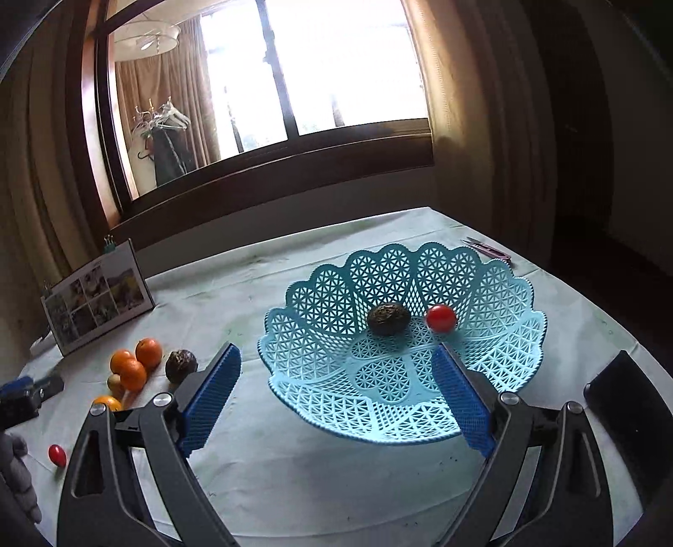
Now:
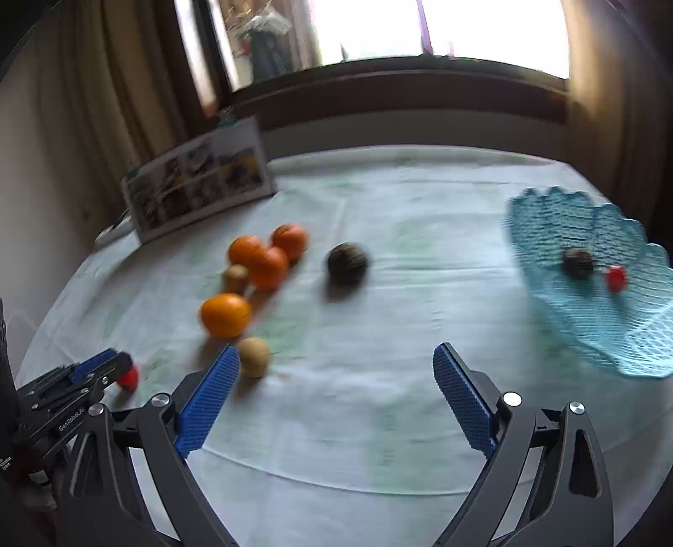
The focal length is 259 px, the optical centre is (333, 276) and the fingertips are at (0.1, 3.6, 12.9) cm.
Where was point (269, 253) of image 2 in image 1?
[133, 363]
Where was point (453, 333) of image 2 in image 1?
[241, 414]
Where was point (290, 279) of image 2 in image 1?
[150, 382]
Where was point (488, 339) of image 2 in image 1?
[272, 415]
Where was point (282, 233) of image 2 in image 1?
[141, 346]
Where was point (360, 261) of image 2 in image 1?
[183, 364]
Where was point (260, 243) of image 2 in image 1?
[129, 355]
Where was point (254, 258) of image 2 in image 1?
[123, 368]
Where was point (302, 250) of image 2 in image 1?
[157, 359]
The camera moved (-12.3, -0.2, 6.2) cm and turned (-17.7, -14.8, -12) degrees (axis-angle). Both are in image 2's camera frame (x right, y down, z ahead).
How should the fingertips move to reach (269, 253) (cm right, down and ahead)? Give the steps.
Same point in image 1: (133, 363)
Lens distortion: too large to triangulate
Depth by eye ~ 22.8 cm
Right of the camera ~ -5.8 cm
Down from the camera ~ -2.0 cm
From the fingertips = (right, down, depth) - fingertips = (-5.8, -2.0, 22.8) - (0.1, 3.6, 12.9) = (-5.9, -5.6, 9.9) cm
If I closed now, would that point be between the fingertips? no
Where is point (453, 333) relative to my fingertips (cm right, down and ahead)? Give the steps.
Same point in image 1: (241, 414)
Lens distortion: too large to triangulate
Depth by eye ~ 16.7 cm
Right of the camera ~ 8.5 cm
Down from the camera ~ 4.1 cm
From the fingertips = (right, down, depth) - fingertips = (8.5, 4.1, 16.7) - (0.1, 3.6, 12.9) = (8.4, 0.5, 3.8) cm
If I closed now, would that point be between the fingertips? no
